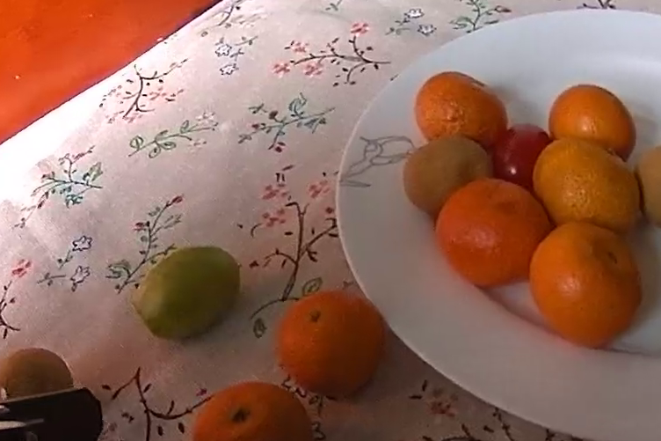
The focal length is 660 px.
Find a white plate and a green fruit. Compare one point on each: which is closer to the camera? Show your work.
White plate: at (656, 393), depth ≈ 14.0 cm
Green fruit: at (187, 293), depth ≈ 20.7 cm
Depths: 14.0 < 20.7
Closer: white plate
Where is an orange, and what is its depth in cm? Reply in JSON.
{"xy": [583, 274], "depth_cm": 14.7}
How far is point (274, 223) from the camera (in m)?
0.24
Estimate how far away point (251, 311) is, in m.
0.22
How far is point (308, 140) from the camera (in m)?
0.27
